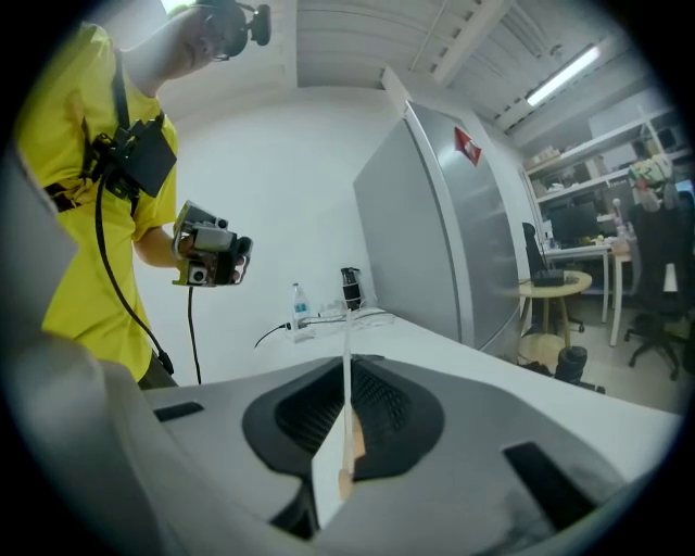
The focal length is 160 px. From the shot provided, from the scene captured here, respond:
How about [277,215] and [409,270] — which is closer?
[409,270]

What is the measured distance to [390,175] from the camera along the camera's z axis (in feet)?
1.94

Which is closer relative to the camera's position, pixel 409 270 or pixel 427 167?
pixel 427 167

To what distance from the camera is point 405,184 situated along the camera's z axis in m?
0.53

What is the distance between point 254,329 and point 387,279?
0.80m

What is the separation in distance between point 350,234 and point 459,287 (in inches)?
27.74

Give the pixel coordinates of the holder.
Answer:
(345,474)

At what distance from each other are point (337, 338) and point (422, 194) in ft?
1.88

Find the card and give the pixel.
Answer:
(345, 325)

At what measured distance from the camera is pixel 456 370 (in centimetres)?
25.4

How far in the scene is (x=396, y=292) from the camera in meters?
0.73

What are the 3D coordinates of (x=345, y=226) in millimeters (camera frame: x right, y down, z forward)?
(-18, -303, 982)

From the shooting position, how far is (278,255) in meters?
0.91

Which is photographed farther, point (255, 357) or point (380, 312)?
point (380, 312)

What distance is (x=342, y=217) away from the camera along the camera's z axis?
98.0 cm

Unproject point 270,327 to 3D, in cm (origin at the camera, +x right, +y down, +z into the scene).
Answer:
(-45.1, 30.0, 87.5)

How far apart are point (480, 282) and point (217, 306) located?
1.25 meters

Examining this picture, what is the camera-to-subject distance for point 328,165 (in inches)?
38.40

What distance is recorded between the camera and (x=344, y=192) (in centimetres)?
98.8
